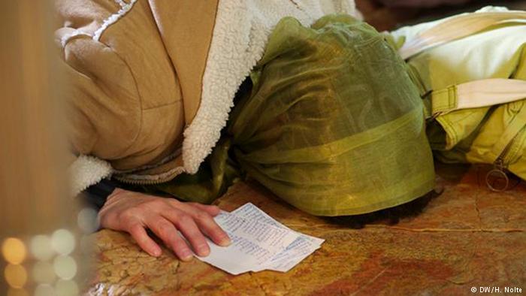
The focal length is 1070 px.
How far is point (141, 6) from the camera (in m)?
1.42
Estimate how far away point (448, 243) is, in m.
1.41
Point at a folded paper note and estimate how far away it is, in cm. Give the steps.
Position in the image: (258, 243)
Opposite edges: (208, 240), (319, 246)
Apparent size = sqrt((319 - 208)^2 + (246 - 240)^2) = 111 px
Actual size ≈ 14.5 cm
Depth = focal length * actual size / apparent size = 1070 * 14.5 / 111 = 139.8 cm
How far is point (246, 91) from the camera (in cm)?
148.2
